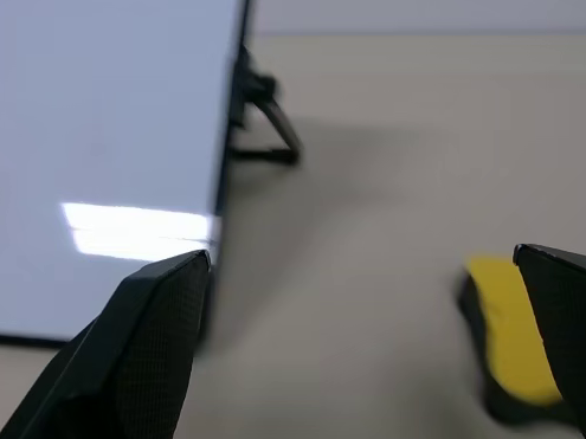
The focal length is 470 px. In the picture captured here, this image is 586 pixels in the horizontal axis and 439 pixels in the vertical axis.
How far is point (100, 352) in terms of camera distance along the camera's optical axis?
0.063 meters

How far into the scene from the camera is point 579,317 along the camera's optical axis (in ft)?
0.252

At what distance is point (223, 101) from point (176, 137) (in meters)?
0.028

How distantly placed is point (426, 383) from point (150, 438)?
0.150m

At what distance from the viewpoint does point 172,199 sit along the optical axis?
8.51 inches

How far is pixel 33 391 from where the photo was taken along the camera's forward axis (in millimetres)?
62

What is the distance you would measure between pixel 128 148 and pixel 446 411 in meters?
0.183

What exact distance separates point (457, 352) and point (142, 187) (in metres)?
0.161

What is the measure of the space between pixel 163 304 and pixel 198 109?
163 millimetres

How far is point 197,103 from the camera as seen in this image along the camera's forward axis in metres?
0.224

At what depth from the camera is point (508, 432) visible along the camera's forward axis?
171 mm

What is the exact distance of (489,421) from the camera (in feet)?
0.578

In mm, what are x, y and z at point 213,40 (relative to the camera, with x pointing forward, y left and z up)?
(229, 38, 87)

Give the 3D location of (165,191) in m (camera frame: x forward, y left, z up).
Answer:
(0.217, 0.059, 0.013)

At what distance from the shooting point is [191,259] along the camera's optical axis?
9.5 cm

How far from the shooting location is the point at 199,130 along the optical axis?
22.1 cm

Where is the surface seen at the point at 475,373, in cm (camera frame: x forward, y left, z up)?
(19.3, -7.7, -6.5)
